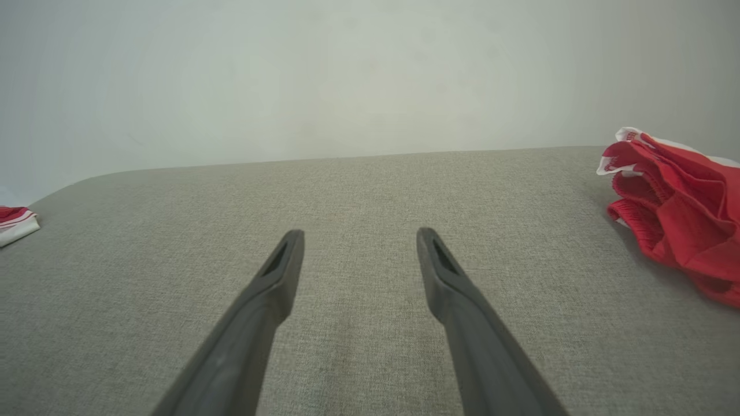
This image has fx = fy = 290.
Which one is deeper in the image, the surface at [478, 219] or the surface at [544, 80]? the surface at [544, 80]
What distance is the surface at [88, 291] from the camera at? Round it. I'd say 9 in.
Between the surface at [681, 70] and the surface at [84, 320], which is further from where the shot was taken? It would be the surface at [681, 70].
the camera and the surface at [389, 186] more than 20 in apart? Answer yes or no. no
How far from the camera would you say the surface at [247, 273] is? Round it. It's 9 in away.
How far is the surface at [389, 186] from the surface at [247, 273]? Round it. ~6 in
